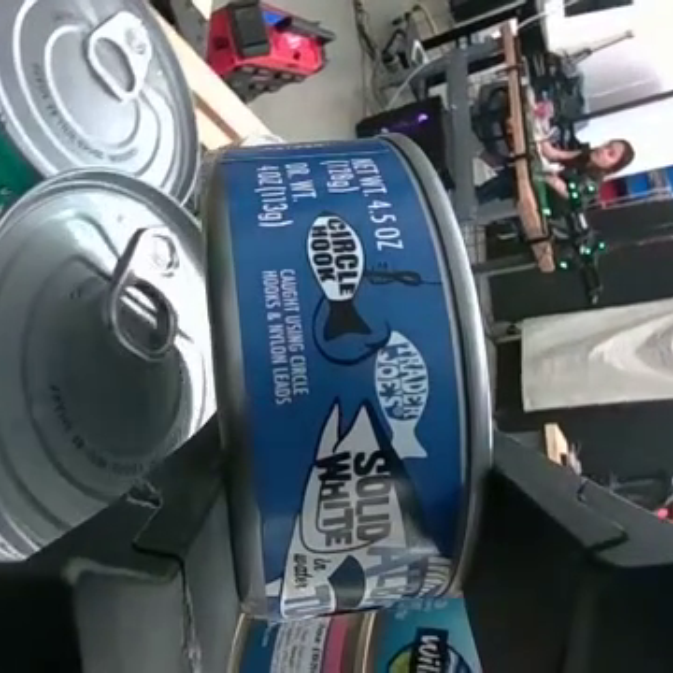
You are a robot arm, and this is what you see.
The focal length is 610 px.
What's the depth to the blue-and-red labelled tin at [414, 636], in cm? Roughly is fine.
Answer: 16 cm
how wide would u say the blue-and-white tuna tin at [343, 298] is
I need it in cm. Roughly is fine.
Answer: 4 cm
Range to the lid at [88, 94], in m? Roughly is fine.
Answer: 0.18 m
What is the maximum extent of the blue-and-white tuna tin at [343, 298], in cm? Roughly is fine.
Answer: 7 cm
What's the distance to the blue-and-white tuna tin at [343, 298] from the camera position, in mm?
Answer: 79 mm
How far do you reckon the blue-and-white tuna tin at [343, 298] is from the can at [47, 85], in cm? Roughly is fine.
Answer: 13 cm
